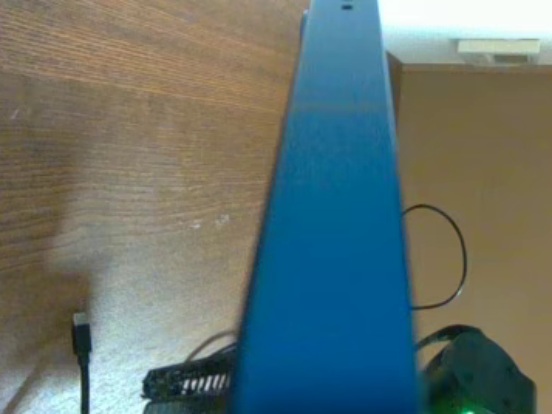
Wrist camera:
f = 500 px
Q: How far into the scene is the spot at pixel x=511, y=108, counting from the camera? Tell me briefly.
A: Estimated at 90.7 centimetres.
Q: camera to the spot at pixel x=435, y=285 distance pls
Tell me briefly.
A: It's roughly 100.0 centimetres from the lens.
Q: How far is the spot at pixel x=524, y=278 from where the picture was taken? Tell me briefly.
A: Close to 90.2 centimetres.
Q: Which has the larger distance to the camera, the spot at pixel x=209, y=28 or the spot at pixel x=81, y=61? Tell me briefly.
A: The spot at pixel x=209, y=28, I'd say.
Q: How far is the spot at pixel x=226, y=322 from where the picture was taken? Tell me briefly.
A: Close to 49.8 centimetres.
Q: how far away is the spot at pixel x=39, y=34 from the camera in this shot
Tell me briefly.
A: Looks like 29.5 centimetres.
